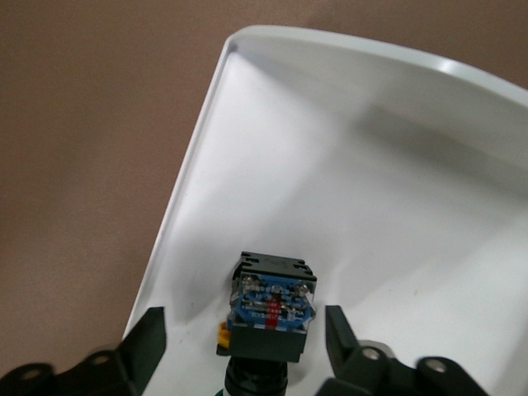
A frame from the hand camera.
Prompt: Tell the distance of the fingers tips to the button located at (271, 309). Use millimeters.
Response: 33 mm.

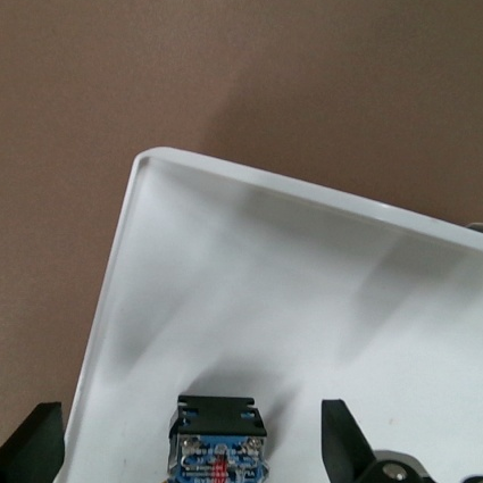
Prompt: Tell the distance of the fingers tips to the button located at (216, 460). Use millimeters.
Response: 20 mm.

